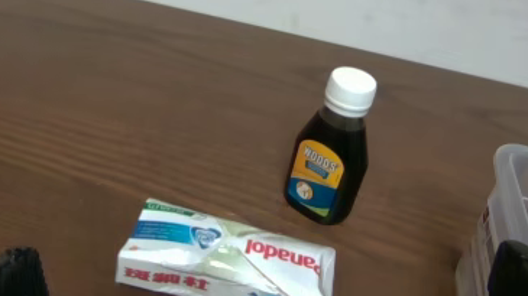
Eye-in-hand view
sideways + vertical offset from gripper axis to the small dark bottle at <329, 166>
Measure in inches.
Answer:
1.9 right, then 4.1 down
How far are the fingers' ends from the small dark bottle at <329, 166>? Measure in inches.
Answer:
8.9
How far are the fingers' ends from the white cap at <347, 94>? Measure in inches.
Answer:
8.1
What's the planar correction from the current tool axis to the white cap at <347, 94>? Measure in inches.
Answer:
2.2 right, then 2.0 down
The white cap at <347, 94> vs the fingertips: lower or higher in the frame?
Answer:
higher
